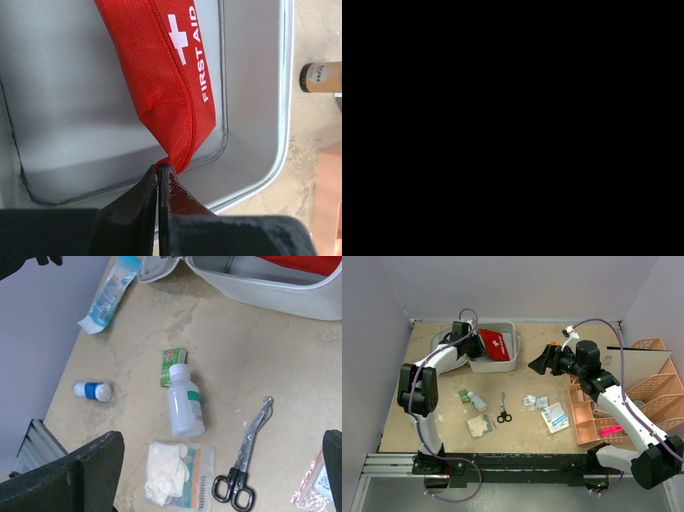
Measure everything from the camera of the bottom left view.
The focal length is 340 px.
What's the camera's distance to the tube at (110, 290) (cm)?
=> Depth: 69.9 centimetres.
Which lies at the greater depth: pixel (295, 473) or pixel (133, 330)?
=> It's pixel (133, 330).
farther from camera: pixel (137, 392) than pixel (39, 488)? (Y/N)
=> Y.
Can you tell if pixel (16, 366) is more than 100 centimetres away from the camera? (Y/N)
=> N.
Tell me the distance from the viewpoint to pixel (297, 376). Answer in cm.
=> Its depth is about 39.1 centimetres.
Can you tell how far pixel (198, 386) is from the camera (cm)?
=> About 49.8 centimetres from the camera.
